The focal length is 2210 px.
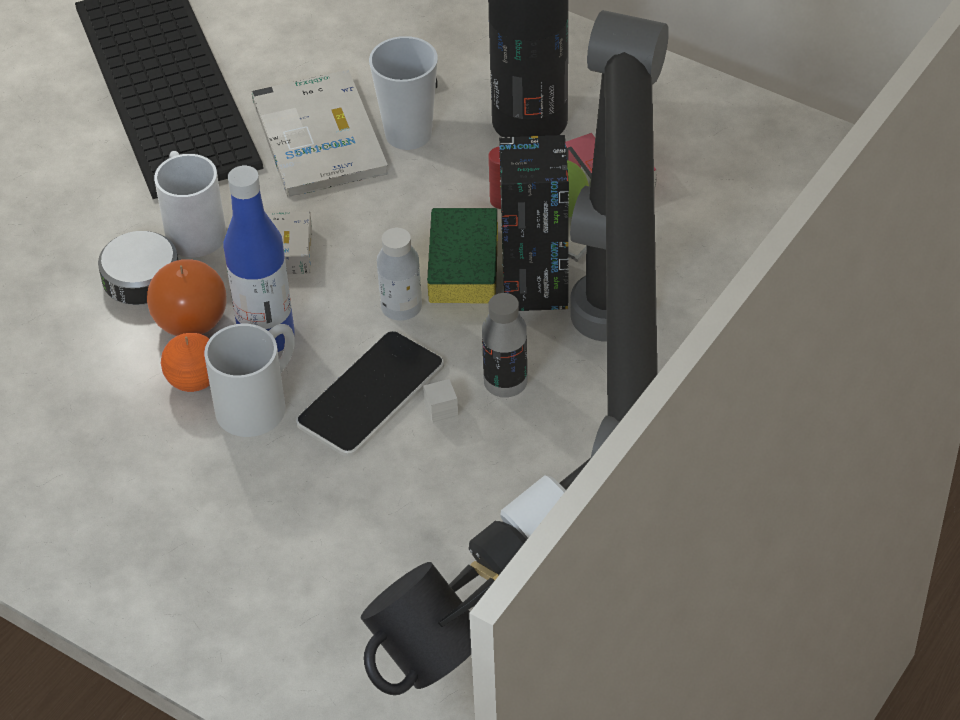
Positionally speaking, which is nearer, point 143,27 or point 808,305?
point 808,305

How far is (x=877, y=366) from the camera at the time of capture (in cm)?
225.8

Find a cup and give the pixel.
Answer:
(405,89)

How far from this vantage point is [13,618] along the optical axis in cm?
212.9

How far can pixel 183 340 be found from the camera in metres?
2.26

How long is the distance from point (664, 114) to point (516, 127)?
0.586 feet

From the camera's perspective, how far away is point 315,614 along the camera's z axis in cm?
210.2

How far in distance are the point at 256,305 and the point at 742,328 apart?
2.105 ft

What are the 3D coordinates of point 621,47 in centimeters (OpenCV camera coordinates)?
(13.4, -29.7, 209.7)

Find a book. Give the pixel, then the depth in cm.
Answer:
[319, 133], 252.4 cm

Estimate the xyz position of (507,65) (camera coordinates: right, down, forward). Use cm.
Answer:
(3.0, -32.6, 244.3)

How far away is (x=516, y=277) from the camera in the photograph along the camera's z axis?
2313mm

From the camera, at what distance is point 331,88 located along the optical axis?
2575mm

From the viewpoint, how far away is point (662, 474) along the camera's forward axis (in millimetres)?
1776

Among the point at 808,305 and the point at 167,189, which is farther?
the point at 167,189

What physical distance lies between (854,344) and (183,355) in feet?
2.21

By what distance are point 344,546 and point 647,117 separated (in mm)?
508

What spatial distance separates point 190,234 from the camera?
2393mm

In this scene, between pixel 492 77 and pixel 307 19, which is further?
pixel 307 19
